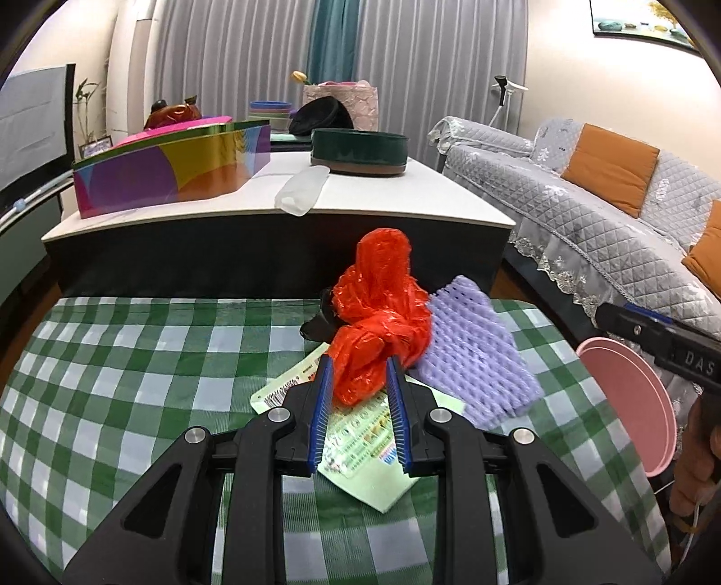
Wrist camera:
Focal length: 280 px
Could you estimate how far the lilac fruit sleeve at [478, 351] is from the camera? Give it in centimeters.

around 22 cm

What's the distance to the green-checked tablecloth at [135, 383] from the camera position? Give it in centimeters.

around 17 cm

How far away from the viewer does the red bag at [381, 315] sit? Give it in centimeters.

around 18 cm

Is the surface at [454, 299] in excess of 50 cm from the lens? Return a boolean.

false

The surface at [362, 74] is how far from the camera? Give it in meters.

around 1.53 m

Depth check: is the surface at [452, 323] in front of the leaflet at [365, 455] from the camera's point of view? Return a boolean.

false

